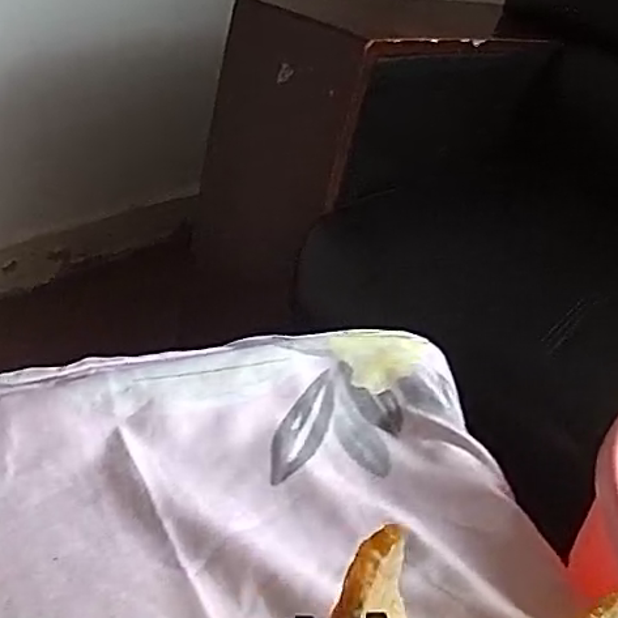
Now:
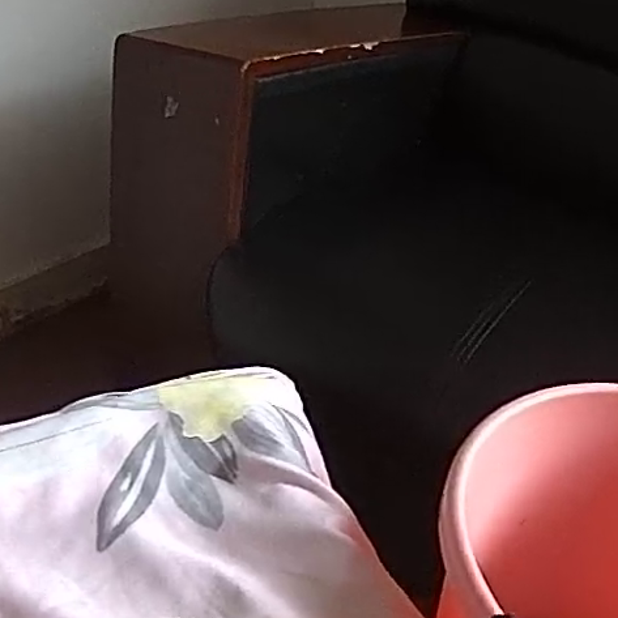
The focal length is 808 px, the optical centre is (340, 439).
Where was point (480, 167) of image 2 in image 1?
[559, 174]
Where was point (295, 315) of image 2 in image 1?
[388, 289]
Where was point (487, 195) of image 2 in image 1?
[566, 202]
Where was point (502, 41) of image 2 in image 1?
[595, 55]
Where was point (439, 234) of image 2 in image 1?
[523, 233]
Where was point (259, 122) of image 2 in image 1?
[372, 100]
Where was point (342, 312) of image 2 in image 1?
[433, 295]
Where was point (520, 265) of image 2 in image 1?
[597, 274]
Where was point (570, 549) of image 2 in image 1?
out of view
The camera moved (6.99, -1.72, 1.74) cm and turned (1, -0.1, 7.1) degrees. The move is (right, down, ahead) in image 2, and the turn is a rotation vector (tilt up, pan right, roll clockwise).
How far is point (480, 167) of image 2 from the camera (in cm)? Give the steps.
Match in image 1: (559, 174)
Lens distortion: too large to triangulate
Depth ≈ 104.9 cm
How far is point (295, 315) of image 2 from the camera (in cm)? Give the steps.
Match in image 1: (388, 289)
Lens distortion: small
Corrected for the turn = (388, 289) rotated by (-1, 0.1, -7.1) degrees = (371, 299)
Disparity in x = 371 - 295 = 76 px
Pixels from centre = 371 - 340 = 31 px
Depth = (focal length · move right - pixels from centre · move ahead) / disparity = (808 · 6.99 - 31 · 1.74) / 76 = (5647.92 - 53.94) / 76 = 5593.98 / 76 = 73.6 cm
